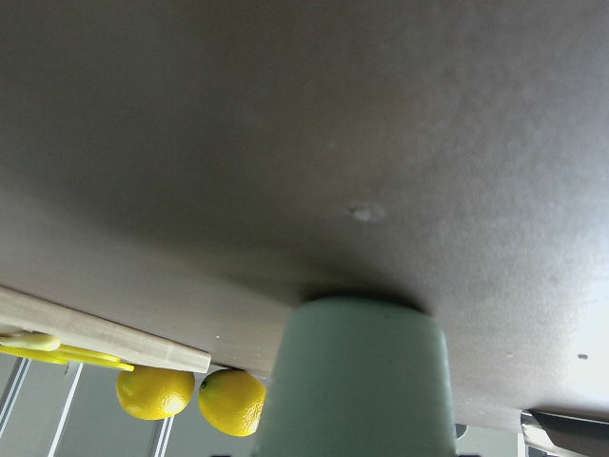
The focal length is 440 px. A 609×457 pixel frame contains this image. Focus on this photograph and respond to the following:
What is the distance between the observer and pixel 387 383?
12.1cm

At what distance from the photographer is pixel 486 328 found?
15.9 centimetres

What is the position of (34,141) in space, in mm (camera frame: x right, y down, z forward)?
(-54, -17, 87)

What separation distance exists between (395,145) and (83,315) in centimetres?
27.5

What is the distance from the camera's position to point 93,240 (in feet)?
0.461

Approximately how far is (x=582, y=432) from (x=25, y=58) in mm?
440

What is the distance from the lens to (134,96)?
2.70 inches

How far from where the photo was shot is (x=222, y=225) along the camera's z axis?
111 mm

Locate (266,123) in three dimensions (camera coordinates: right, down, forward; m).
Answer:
(-0.006, -0.016, 0.069)

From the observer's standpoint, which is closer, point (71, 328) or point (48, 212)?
point (48, 212)

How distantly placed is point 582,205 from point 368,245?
0.046 meters

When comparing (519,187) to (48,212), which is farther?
(48,212)

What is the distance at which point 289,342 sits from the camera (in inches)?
5.60

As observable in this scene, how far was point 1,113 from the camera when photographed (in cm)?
7.9

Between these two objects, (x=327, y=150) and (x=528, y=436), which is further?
(x=528, y=436)

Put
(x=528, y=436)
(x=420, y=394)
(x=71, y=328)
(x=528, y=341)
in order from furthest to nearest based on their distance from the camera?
(x=528, y=436)
(x=71, y=328)
(x=528, y=341)
(x=420, y=394)

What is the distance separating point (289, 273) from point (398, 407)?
4.9 cm

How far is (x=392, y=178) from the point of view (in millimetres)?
78

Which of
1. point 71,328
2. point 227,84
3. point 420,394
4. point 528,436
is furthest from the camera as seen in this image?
point 528,436

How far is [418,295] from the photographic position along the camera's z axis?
0.136 metres

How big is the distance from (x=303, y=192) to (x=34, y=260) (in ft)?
0.469

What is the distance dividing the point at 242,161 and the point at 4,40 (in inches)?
1.54

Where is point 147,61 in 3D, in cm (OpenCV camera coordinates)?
(-2.2, -2.3, 6.1)
